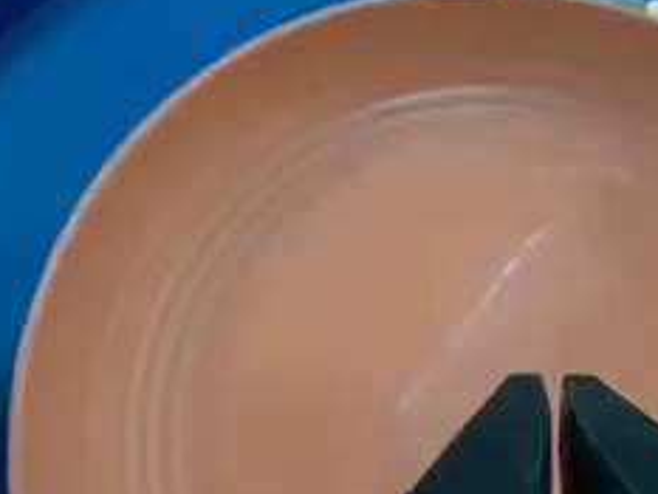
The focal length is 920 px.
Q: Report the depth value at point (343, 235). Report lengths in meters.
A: 0.308 meters
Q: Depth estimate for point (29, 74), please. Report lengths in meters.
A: 0.332 meters
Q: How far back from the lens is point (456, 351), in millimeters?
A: 292 millimeters
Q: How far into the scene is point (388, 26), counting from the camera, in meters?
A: 0.298 meters
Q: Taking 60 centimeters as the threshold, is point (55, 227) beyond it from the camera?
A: no
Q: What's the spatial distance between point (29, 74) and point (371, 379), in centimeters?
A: 15.8 centimeters
